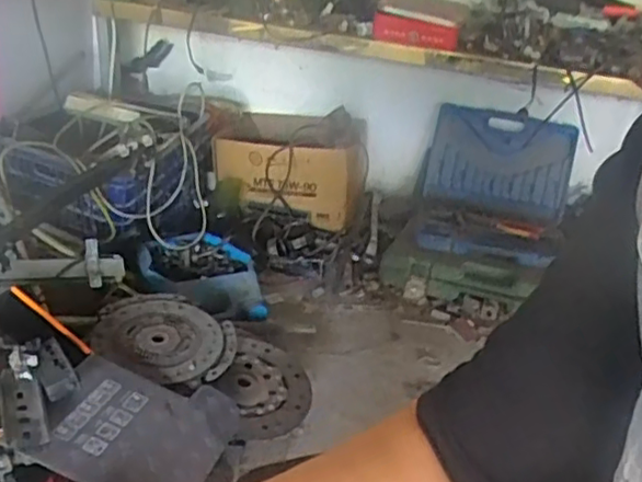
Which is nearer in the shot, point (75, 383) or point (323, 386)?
point (75, 383)

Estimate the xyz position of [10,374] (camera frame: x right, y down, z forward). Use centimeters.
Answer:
(-41.2, 17.7, 91.0)

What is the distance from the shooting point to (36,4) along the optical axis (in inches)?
58.81

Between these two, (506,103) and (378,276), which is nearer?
(378,276)

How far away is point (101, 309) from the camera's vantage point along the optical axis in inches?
45.74

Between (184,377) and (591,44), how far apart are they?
3.865ft

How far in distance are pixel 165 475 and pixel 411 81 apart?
4.194 feet

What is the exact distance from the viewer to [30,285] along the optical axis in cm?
116.9

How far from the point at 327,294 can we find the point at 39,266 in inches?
24.94

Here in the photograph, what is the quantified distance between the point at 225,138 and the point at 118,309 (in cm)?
73.9

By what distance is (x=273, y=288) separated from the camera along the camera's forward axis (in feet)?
5.04

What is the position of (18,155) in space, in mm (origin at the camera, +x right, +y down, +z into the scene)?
(-616, -175, 1392)

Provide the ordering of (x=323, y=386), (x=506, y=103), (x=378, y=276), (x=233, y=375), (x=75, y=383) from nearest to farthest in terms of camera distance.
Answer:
(x=75, y=383)
(x=233, y=375)
(x=323, y=386)
(x=378, y=276)
(x=506, y=103)

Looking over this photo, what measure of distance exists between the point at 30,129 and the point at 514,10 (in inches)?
44.76

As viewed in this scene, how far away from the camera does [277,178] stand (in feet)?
5.74

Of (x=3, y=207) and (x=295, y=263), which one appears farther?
(x=295, y=263)

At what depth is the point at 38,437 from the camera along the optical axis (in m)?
0.83

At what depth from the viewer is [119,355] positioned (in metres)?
1.04

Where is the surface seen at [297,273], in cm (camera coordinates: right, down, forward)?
(-5.5, 7.6, 160.9)

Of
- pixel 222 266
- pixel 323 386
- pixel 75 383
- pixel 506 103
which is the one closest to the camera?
pixel 75 383

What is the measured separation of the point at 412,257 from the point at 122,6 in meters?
0.94

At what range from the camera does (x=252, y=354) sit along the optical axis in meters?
1.17

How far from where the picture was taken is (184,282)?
1.35 meters
